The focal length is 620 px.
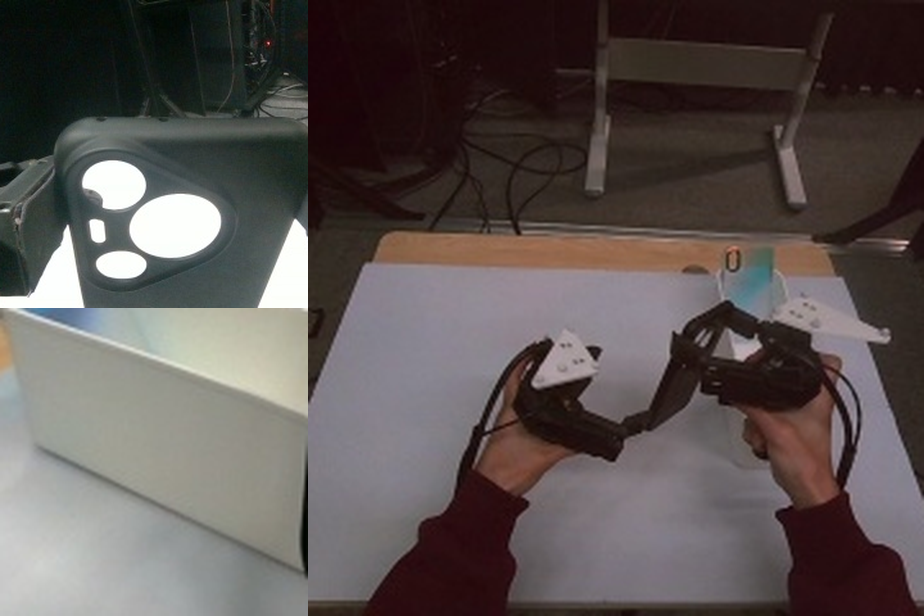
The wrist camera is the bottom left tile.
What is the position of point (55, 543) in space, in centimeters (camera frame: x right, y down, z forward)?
(-5.2, 4.4, 32.7)

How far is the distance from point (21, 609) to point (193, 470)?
0.107m

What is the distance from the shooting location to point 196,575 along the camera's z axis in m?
0.307

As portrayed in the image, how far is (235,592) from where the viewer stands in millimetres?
298

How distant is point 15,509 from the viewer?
347 millimetres

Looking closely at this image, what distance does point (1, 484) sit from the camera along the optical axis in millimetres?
365

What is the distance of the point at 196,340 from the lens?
1.249 ft

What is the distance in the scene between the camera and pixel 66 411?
0.347 meters

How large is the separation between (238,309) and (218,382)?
0.099 meters

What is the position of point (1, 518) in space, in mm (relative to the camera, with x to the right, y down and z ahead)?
(-83, 32, 342)

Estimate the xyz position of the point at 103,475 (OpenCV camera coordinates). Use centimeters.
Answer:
(-2.9, 0.9, 36.3)

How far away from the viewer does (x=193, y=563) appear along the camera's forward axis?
0.314 meters

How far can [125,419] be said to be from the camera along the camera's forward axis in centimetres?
32.2

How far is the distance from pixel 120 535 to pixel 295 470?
0.108 m

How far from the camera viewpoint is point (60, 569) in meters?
0.312
